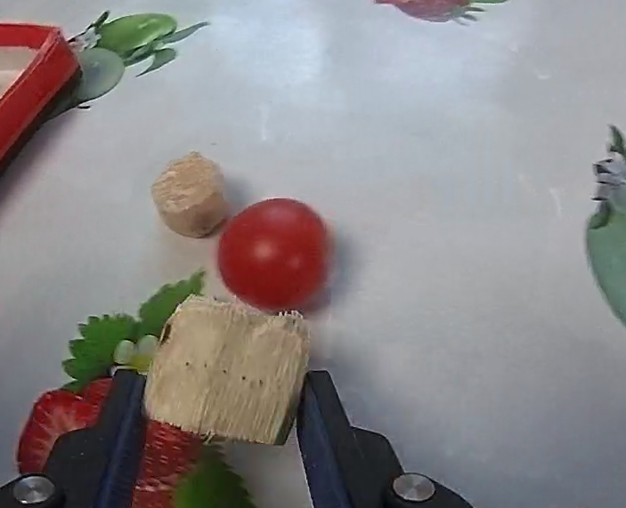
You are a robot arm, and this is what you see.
**Estimate depth: the red tomato. (Unit: mm) Just the number.**
146

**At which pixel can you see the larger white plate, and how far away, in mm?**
Larger white plate not found

